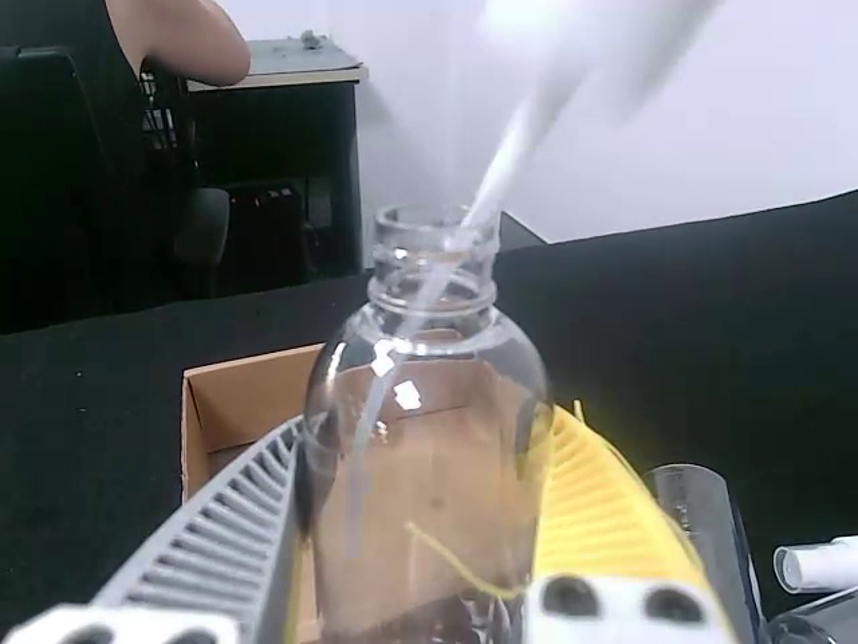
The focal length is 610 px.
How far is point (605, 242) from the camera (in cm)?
58.7
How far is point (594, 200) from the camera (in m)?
1.127
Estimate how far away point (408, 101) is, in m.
1.707
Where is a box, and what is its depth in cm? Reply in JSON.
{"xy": [236, 401], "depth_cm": 31.3}
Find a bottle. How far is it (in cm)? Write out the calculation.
Position in the image: (421, 509)
Endpoints: (304, 415), (547, 442)
Size in pixels = √((547 − 304)² + (442 − 415)²) = 244 px
Physical size ≈ 4.2 cm
Depth = focal length × physical size / size in pixels = 610 × 4.2 / 244 = 10.5 cm
